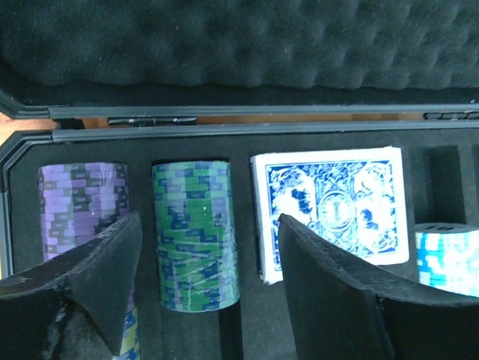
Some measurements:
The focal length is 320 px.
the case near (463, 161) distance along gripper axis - 0.061 m
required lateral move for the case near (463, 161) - Right
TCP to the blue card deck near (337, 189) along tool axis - 0.028 m
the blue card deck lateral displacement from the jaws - Right by 0.070 m
